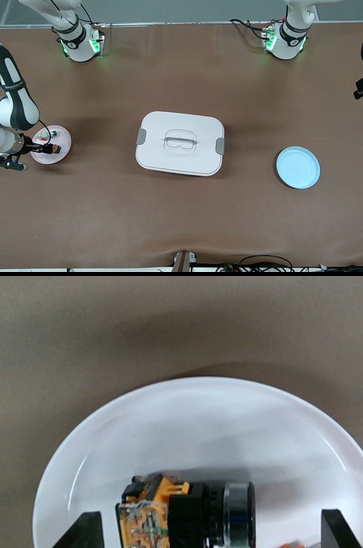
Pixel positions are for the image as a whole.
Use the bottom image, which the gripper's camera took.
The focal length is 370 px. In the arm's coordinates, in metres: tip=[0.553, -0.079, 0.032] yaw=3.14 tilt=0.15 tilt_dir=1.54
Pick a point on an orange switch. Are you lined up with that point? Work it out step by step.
Orange switch: at (187, 520)
Where the gripper would land: (216, 471)
Offset right in the image ≈ -0.013 m
Offset up in the image ≈ -0.012 m
Image right, in the arm's axes = (cos(yaw), sin(yaw)) = (cos(3.14), sin(3.14)) = (-1.000, 0.002)
Image up, in the arm's axes = (-sin(yaw), cos(yaw)) = (-0.002, -1.000)
Move = offset right * image right + offset up * image up = -0.013 * (-1.000, 0.002) + (-0.012) * (-0.002, -1.000) = (0.013, 0.012) m
New position = tip + move = (0.553, -0.079) + (0.013, 0.012) = (0.566, -0.067) m
Length of the move = sqrt(0.013^2 + 0.012^2) = 0.018 m
Lined up (within 0.02 m)? 0.018 < 0.02, so yes
